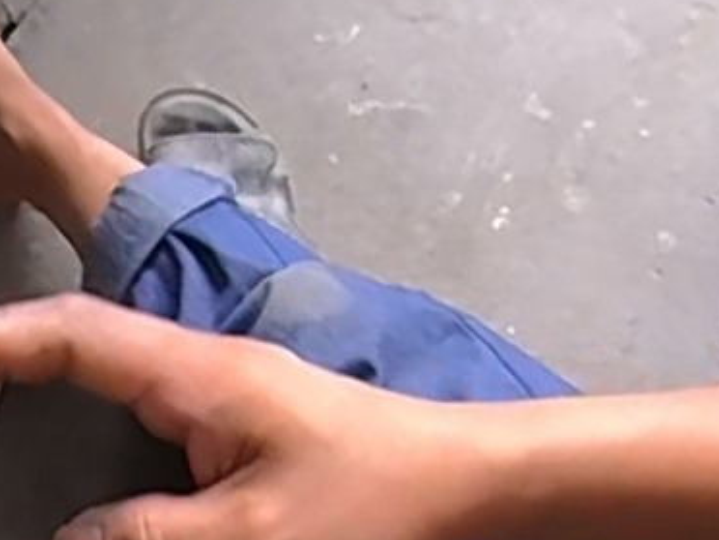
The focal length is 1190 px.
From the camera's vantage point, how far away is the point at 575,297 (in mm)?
943

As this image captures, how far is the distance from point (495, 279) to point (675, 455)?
0.628 meters

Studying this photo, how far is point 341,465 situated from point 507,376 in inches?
13.48

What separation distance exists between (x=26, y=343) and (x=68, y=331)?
1.1cm

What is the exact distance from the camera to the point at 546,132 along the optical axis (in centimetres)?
100.6

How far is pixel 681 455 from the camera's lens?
1.047ft

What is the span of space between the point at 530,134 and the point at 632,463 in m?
0.709

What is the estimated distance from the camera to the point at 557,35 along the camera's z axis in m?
1.037

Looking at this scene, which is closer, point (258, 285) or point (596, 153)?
point (258, 285)

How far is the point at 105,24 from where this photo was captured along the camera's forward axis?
966mm

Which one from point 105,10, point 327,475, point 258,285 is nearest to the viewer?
point 327,475

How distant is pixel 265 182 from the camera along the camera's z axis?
0.905 metres

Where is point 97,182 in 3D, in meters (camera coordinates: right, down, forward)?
(-0.180, -0.060, 0.818)

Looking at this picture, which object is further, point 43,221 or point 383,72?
point 383,72

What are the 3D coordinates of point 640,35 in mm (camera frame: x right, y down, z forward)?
(238, -197, 1048)

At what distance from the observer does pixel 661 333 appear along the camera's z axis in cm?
94.0

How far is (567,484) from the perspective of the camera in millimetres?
310

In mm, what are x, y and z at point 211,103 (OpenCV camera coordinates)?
(-115, -128, 934)

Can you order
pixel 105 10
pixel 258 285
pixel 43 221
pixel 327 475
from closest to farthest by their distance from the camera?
1. pixel 327 475
2. pixel 258 285
3. pixel 43 221
4. pixel 105 10

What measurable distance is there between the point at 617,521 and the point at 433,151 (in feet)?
2.252

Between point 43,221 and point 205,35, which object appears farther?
point 205,35

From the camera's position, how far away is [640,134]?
1.013 meters

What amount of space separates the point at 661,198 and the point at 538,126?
116 mm
